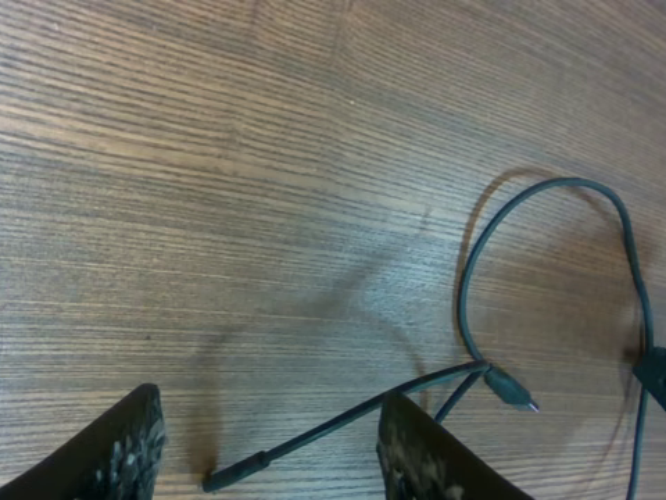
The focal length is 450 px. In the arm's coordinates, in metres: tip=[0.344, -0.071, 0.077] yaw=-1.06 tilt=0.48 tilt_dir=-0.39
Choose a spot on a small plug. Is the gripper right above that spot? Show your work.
Small plug: pixel (502, 382)
Spot straight below the gripper: (186, 300)
Offset right in the image ≈ 0.181 m
Offset up in the image ≈ -0.067 m
Image right, in the arm's axes = (cos(yaw), sin(yaw)) = (cos(-1.06), sin(-1.06)) = (0.489, -0.872)
Image up, in the arm's axes = (-sin(yaw), cos(yaw)) = (0.872, 0.489)
Move = offset right · image right + offset up · image up = 0.181 · (0.489, -0.872) + (-0.067) · (0.872, 0.489) = (0.030, -0.191) m
Goal = tip + move = (0.344, -0.071) + (0.030, -0.191) = (0.374, -0.262) m
Distance to move = √(0.030² + (-0.191)²) = 0.193 m
Lined up (within 0.02 m)? 0.193 ≥ 0.02, so no
